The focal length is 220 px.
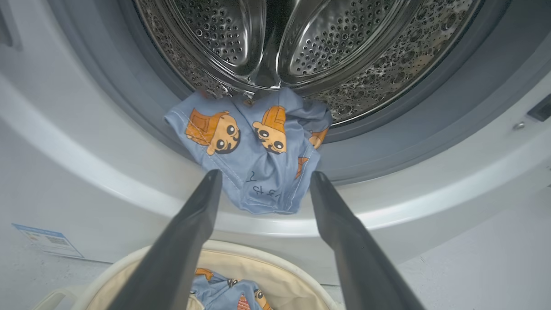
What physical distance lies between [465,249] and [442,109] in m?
0.821

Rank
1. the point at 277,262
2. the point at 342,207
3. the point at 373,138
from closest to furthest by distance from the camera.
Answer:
1. the point at 342,207
2. the point at 373,138
3. the point at 277,262

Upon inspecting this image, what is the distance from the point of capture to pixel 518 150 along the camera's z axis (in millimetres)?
213

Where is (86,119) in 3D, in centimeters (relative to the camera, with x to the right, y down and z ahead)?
(-15.8, -2.9, 18.0)

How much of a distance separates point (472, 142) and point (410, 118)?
59 millimetres

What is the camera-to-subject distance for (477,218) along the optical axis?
0.933 feet

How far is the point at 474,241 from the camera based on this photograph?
2.610ft

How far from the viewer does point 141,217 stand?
0.262m

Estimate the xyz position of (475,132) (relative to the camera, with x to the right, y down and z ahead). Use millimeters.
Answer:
(179, -21, 198)

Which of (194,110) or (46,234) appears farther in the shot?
(46,234)

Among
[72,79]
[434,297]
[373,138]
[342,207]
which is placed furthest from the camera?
[434,297]

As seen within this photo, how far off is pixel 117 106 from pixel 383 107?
0.887ft

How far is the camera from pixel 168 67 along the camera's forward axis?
0.230 m

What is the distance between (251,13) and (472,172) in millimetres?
451

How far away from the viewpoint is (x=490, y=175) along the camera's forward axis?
232 millimetres

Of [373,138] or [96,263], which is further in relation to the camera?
[96,263]

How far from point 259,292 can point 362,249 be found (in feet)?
0.999

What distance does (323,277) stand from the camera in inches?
17.46

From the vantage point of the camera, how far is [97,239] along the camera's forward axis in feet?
1.025

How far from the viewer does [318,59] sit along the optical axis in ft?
1.662

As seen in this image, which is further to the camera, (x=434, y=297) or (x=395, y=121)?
(x=434, y=297)

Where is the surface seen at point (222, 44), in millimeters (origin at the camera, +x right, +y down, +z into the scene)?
(-111, -235, 468)

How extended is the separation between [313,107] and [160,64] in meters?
0.167
